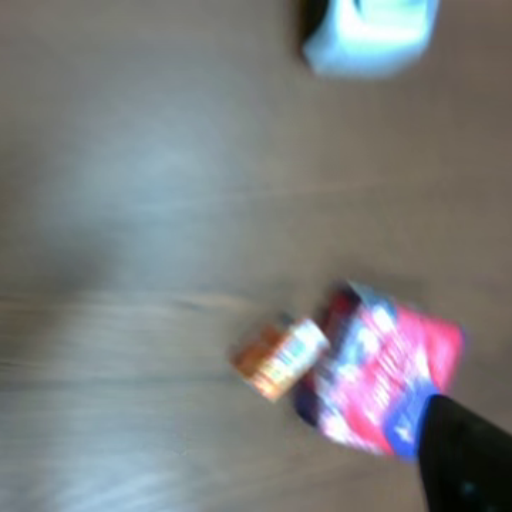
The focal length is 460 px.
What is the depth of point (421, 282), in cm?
47.5
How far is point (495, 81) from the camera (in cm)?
47.7
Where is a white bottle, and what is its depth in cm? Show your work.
Location: (370, 37)
Edges: (307, 39), (430, 39)
Span in pixels = 430 - 307 = 123 px
Actual span ≈ 9.9 cm
Depth = focal length * actual span / span in pixels = 460 * 9.9 / 123 = 37.0 cm
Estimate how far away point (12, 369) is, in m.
0.38
